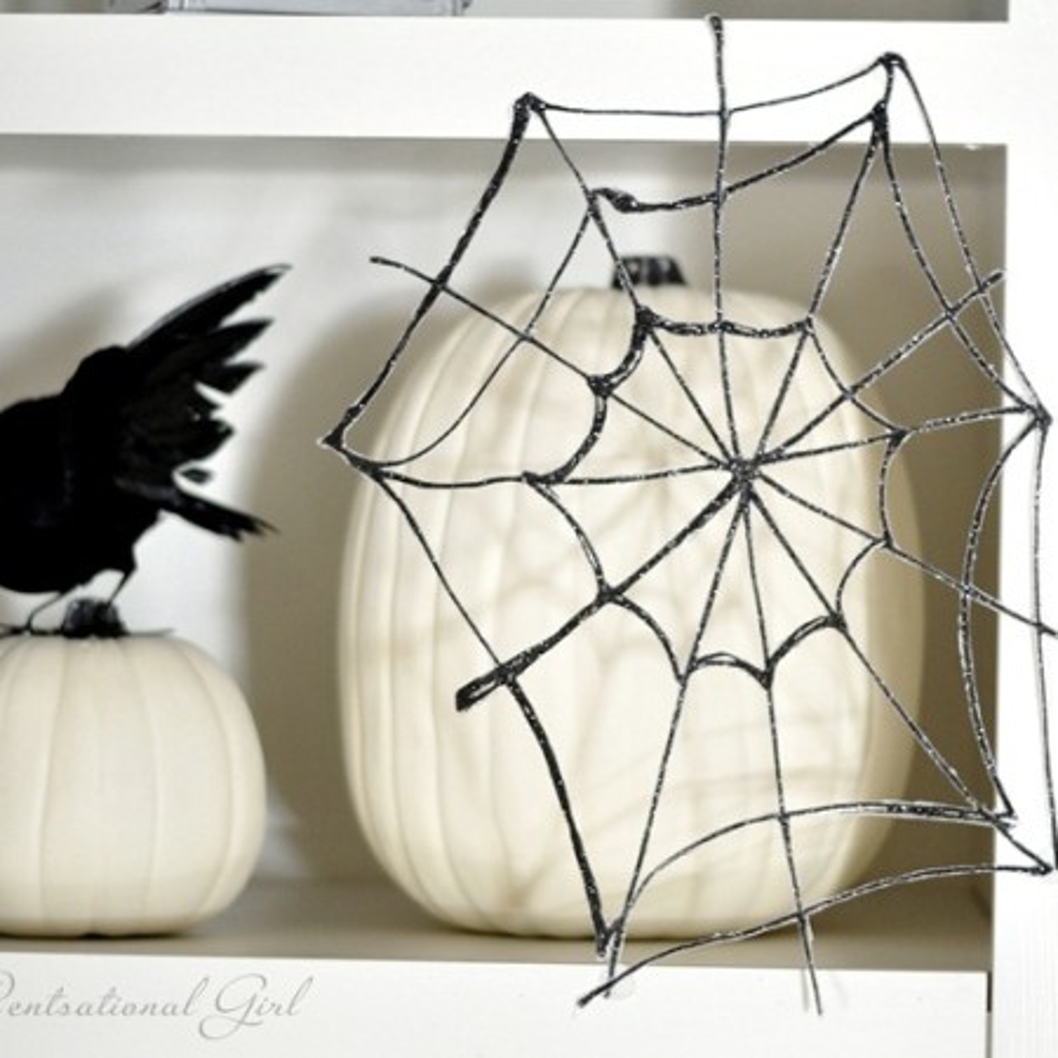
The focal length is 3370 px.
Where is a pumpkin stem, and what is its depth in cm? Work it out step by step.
Position in the image: (650, 271)
Opposite edges: (614, 271), (682, 273)
Size in pixels = √((682 − 614)² + (273 − 271)²) = 68 px
Real size ≈ 2.8 cm
Distance = focal length × real size ÷ size in pixels = 3370 × 2.8 ÷ 68 = 138.8 cm
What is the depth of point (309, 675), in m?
1.54
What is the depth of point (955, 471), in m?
1.52
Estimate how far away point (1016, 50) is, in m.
1.27
